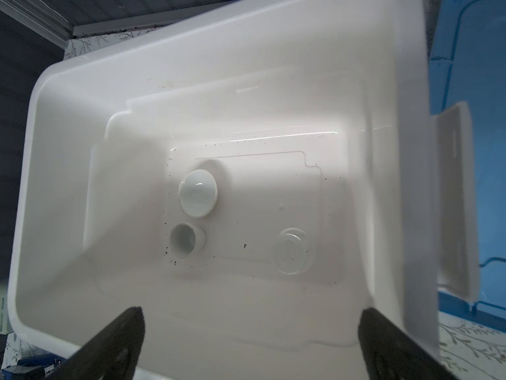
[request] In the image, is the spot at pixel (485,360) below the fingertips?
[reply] yes
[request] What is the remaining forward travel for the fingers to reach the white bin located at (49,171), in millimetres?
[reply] 153mm
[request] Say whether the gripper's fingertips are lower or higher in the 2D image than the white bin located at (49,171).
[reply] lower
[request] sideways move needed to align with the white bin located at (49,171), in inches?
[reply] 8in to the left
